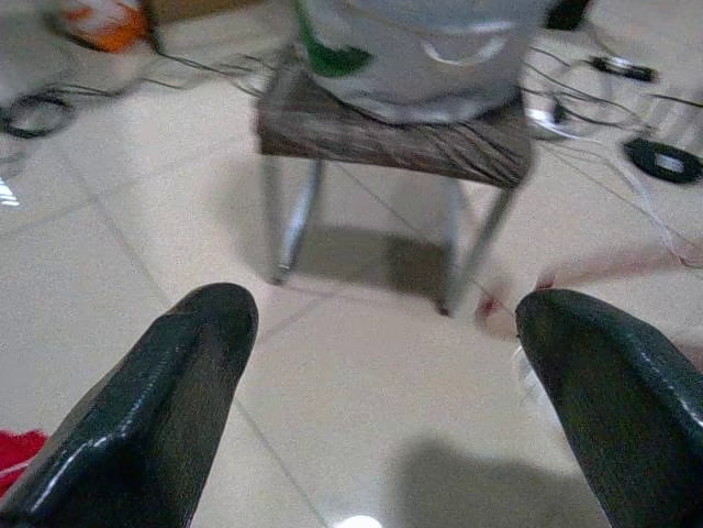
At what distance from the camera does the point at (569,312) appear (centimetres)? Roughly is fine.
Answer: 8 cm
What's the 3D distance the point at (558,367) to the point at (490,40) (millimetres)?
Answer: 539 mm
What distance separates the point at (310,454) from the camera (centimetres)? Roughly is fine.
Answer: 75 cm
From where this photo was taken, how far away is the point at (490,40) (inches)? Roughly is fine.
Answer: 21 in
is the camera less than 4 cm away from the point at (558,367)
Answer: nope
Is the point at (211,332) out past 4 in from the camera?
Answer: nope
